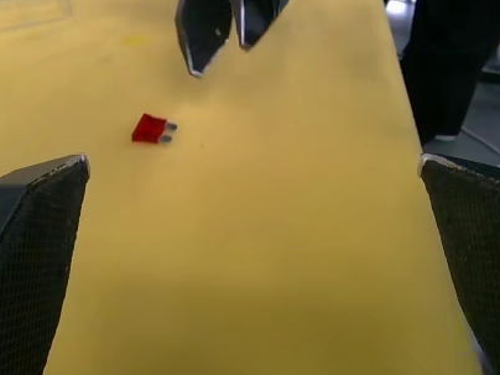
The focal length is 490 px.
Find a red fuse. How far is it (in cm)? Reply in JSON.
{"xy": [152, 128], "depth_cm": 24.1}
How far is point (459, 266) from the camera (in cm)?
8.6
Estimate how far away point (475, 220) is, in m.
0.082
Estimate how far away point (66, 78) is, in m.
0.279
